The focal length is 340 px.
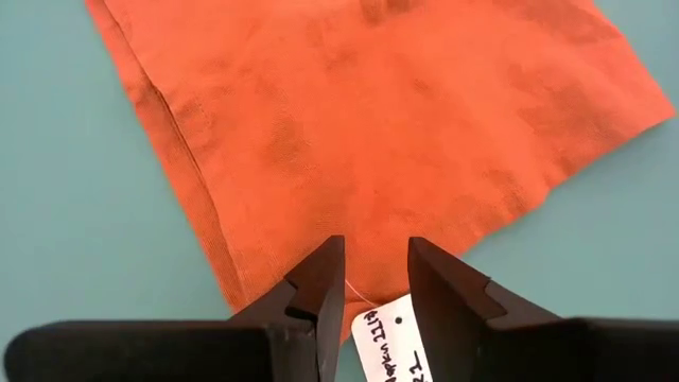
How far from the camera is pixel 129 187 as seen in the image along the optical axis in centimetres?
15.8

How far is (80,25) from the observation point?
0.174 meters

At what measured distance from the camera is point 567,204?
167mm

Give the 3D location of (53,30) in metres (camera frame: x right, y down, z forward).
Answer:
(-0.148, -0.082, 0.172)

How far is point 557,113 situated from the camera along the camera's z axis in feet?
0.544

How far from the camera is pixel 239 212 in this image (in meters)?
0.149

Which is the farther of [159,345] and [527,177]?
[527,177]

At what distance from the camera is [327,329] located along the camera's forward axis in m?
0.068

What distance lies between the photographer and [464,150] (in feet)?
0.516

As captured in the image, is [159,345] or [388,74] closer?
[159,345]

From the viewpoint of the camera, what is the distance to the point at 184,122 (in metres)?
0.156

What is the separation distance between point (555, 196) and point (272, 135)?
0.140 metres

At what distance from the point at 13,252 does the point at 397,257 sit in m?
0.162

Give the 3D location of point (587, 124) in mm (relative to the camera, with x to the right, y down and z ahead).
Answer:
(116, -32, 164)

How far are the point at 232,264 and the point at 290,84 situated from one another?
0.085 meters

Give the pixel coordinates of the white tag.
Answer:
(392, 339)

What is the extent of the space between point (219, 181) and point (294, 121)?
0.043 meters
